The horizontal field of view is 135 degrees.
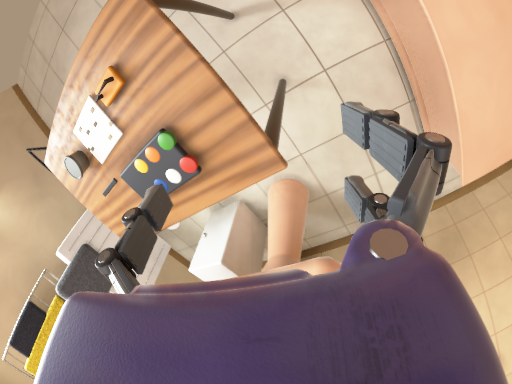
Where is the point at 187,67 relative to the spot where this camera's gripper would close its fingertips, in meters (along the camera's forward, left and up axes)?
(0.210, 0.129, 0.228)

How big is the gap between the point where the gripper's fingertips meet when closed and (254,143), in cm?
31.5

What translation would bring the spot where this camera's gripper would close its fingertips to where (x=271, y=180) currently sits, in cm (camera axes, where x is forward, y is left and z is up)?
(141.6, -11.4, 7.1)

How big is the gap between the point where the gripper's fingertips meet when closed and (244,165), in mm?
347

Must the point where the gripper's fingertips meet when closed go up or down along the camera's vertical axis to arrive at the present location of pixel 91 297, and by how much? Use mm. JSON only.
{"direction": "down", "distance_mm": 36}

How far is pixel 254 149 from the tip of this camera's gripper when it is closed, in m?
0.322

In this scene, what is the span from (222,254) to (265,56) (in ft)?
3.935

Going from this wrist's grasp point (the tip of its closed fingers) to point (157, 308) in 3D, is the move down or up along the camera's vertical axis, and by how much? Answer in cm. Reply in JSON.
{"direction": "down", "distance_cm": 3.2}

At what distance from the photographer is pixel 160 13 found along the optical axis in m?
0.286

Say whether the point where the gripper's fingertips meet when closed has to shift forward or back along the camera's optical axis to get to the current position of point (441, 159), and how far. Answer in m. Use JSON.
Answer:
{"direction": "back", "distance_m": 0.090}

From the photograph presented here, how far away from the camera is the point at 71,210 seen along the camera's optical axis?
1.573 meters

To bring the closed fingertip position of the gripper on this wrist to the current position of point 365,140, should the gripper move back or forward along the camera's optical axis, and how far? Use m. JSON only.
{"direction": "back", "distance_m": 0.044}

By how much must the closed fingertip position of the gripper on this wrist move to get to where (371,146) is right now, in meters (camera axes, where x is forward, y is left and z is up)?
(-0.051, -0.060, 0.011)

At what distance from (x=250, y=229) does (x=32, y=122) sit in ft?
8.406

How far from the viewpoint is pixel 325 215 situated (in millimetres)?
1707

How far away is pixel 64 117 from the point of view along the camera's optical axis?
0.457m

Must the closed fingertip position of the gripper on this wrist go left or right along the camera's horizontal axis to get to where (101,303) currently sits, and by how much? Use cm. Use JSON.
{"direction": "left", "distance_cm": 3.0}

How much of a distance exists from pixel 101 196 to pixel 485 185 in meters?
2.526

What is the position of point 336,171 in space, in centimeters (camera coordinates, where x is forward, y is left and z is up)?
(142.4, -55.4, 14.1)

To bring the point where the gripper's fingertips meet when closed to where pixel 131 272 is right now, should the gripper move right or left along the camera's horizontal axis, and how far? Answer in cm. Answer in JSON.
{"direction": "left", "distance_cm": 6.6}
